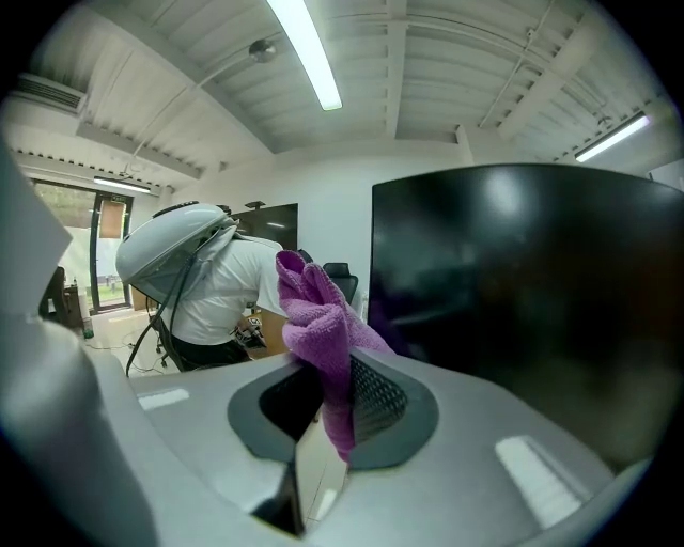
true distance the spot at pixel <340, 229> to the spot at pixel <270, 379> - 176 cm
estimated depth of the spot at pixel <257, 196> - 195 cm
measured depth of the spot at pixel <297, 369> - 7 cm
camera range to the spot at pixel <217, 175> - 210 cm
depth diff the spot at pixel <340, 229> - the spot at pixel <270, 379> - 169 cm
distance between the spot at pixel <201, 294> and the spot at pixel <381, 392> - 57 cm
camera depth of the spot at pixel <381, 392> - 7 cm
